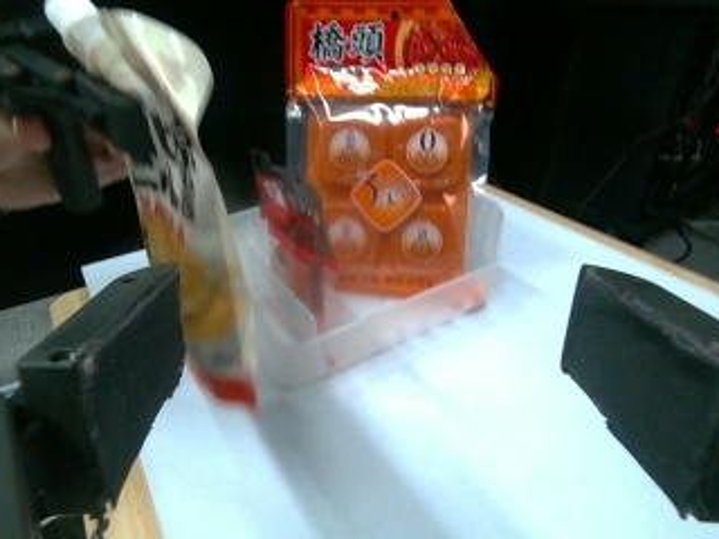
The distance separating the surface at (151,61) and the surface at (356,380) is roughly 11 inches.
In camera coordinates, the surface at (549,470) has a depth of 12 inches.
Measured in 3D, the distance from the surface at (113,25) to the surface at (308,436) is 11 inches.
